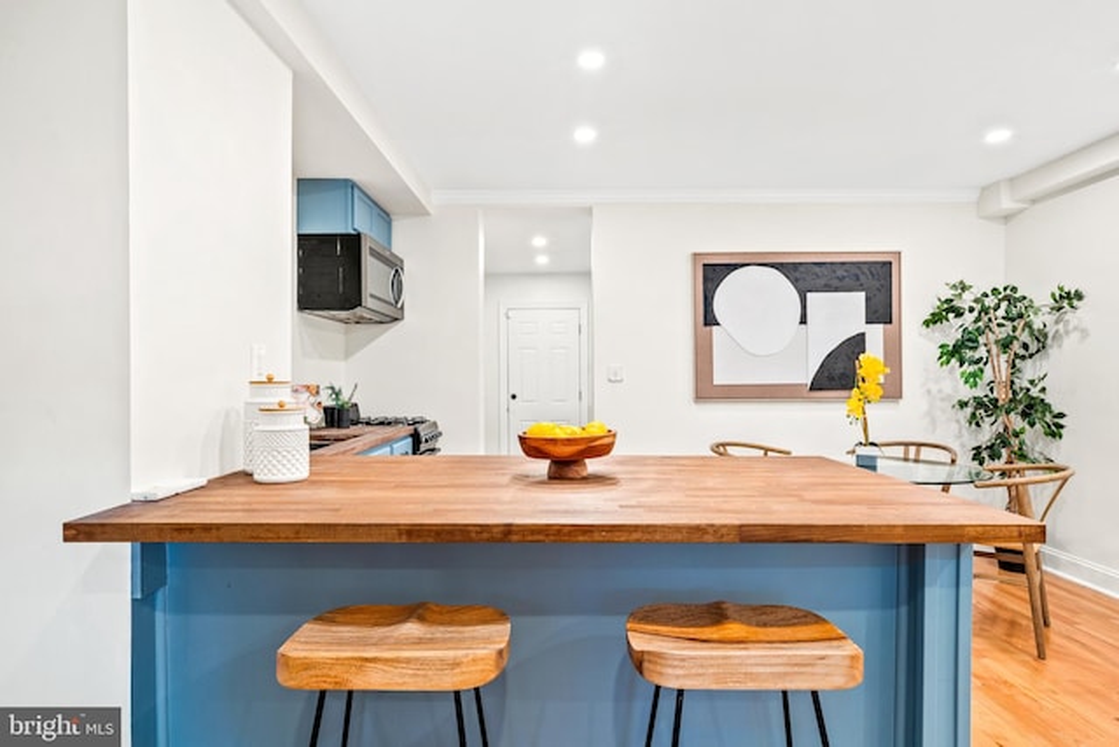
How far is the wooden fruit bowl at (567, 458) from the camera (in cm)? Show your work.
Opposite edges: (519, 445), (615, 442)
True span ~ 24.5 cm
Apparent span = sqrt((615 - 519)**2 + (445 - 442)**2) = 96 px
Focal length ~ 630 px
Depth = focal length * true span / apparent span = 630 * 24.5 / 96 = 160.8 cm
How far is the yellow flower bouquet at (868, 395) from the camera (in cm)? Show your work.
Opposite edges: (881, 358), (860, 443)
True span ~ 37.2 cm
Apparent span = sqrt((881 - 860)**2 + (443 - 358)**2) = 88 px
Depth = focal length * true span / apparent span = 630 * 37.2 / 88 = 266.3 cm
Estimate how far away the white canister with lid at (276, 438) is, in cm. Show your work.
Opposite edges: (278, 403), (278, 483)
True span ~ 20.8 cm
Apparent span = 483 - 403 = 80 px
Depth = focal length * true span / apparent span = 630 * 20.8 / 80 = 163.8 cm
